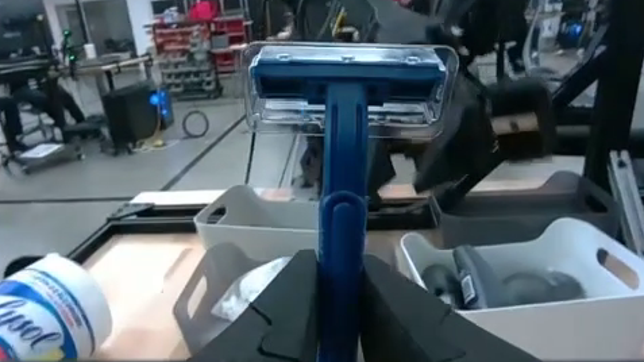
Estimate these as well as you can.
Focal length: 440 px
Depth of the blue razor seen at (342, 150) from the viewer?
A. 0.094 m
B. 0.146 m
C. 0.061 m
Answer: A
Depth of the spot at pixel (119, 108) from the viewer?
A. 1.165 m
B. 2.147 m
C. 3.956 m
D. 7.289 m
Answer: C
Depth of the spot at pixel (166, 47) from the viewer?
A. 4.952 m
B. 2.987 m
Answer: A
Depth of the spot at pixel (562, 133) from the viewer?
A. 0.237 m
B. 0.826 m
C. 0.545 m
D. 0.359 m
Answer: B
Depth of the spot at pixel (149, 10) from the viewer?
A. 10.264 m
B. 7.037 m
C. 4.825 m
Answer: C
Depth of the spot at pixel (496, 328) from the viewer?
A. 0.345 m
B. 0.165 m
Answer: A
